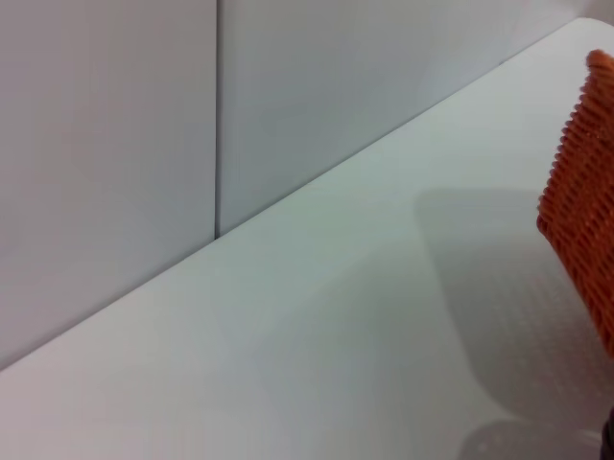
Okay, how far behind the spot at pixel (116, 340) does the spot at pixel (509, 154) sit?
The depth offset of the spot at pixel (509, 154) relative to the spot at pixel (116, 340) is 184 millimeters.
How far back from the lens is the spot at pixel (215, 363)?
The camera's distance to the spot at pixel (215, 363) comes out to 368 millimeters.
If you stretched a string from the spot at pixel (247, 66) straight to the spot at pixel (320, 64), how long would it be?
The Euclidean distance from the spot at pixel (247, 66) to the spot at pixel (320, 64) measures 74 millimeters.
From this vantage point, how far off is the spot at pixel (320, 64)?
Relative to the camera, the spot at pixel (320, 64) sits at a depth of 403 millimeters.
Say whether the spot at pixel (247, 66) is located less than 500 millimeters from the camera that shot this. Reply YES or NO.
YES
